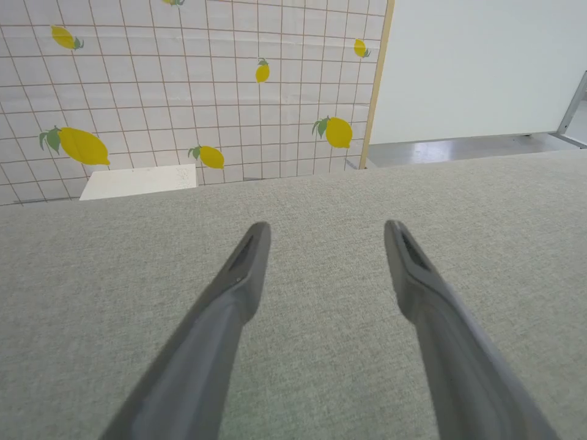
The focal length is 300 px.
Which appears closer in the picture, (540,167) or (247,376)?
(247,376)

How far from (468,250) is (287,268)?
0.124m

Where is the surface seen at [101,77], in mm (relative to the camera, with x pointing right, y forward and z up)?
(-377, 595, 280)

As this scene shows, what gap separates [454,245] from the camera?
0.201 meters

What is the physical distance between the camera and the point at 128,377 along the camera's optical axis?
13.2cm

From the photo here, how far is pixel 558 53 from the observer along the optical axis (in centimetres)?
107.2

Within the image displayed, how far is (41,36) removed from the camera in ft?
1.739

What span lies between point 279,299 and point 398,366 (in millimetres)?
67

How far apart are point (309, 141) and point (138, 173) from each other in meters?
0.422

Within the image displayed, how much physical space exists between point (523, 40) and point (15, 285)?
1.477 metres

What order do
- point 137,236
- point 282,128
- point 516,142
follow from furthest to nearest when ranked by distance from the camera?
point 516,142 > point 282,128 > point 137,236

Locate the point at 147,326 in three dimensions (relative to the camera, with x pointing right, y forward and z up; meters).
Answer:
(-0.071, 0.153, -0.052)

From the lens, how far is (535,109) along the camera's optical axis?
3.995 feet

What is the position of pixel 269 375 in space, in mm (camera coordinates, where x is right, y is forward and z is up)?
(-10, 132, -67)

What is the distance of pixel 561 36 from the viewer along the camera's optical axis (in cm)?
103.0

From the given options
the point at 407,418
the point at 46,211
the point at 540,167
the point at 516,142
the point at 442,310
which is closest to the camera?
the point at 442,310

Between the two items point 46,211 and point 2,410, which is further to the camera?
point 46,211

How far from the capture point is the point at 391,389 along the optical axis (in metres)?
0.126

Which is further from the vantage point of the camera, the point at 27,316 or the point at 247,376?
the point at 27,316

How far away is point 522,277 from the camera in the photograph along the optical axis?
0.579 ft

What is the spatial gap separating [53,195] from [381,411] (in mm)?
840

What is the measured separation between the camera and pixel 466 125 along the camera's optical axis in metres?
1.164

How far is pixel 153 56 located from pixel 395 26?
2.249ft
